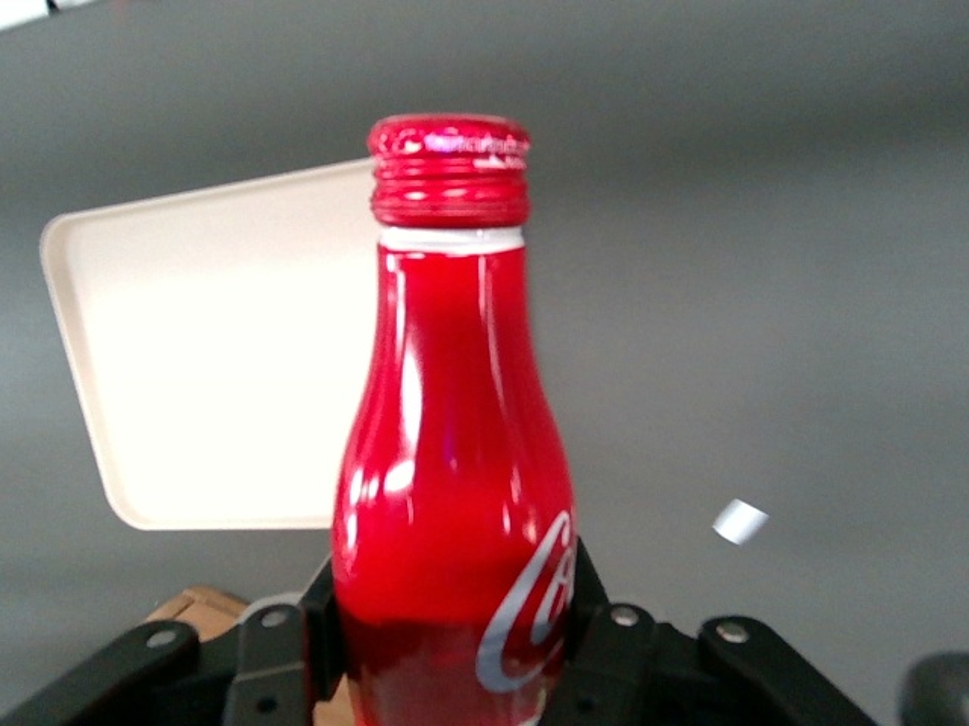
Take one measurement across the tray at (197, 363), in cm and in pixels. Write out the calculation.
Physical size ≈ 26.5 cm
Edge pixels: (202, 191), (266, 528)
Size in the image = sqrt((266 - 202)^2 + (528 - 191)^2) = 343 px
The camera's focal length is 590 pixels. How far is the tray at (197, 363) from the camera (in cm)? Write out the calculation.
Distance from the camera = focal length * physical size / size in the image = 590 * 26.5 / 343 = 45.6 cm
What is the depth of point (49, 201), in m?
0.45
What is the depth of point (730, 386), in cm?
37.2
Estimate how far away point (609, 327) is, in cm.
38.1
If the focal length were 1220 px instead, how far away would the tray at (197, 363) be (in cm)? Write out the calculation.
Distance from the camera = focal length * physical size / size in the image = 1220 * 26.5 / 343 = 94.3 cm
